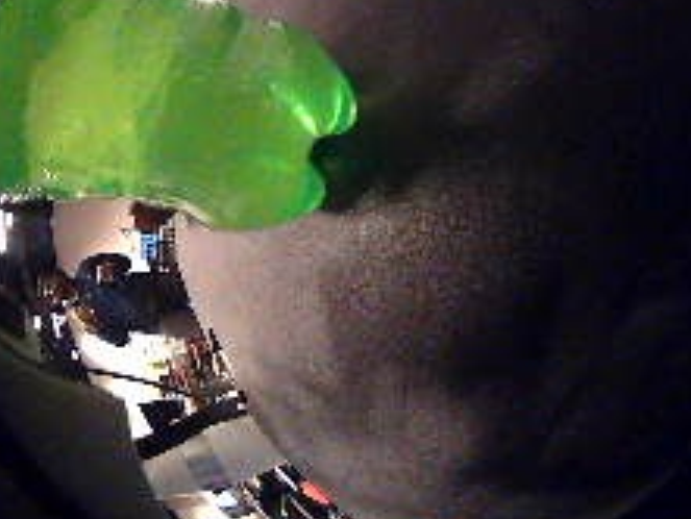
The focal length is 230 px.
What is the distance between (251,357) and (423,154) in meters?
0.184

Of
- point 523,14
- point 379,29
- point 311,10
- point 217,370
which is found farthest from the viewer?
point 217,370

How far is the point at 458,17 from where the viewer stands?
41mm

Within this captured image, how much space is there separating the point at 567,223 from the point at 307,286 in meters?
0.094

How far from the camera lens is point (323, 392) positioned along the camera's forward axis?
0.111 meters

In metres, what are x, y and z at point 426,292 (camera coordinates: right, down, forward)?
(0.022, 0.010, 0.067)

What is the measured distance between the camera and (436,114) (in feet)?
0.178

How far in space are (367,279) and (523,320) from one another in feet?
0.157

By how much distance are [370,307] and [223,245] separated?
16.8 cm

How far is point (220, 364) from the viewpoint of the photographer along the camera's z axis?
2.873 metres

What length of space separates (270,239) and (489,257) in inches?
4.24

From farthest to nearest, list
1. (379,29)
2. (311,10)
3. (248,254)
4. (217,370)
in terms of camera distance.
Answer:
(217,370) > (248,254) > (311,10) > (379,29)

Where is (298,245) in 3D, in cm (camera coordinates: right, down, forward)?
(-2.1, -0.6, 10.9)

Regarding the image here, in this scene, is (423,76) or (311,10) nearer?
(423,76)

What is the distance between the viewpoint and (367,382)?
0.292 feet

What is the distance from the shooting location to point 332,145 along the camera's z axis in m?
0.085

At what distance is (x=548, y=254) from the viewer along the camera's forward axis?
0.043 metres

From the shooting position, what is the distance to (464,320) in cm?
5.9

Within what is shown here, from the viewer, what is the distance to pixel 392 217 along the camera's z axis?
0.071 m

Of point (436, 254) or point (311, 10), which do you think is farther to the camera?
point (311, 10)

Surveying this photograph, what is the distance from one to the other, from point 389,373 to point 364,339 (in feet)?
0.048

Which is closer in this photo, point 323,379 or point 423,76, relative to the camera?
point 423,76

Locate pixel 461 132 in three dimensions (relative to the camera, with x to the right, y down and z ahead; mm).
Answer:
(30, -30, 51)
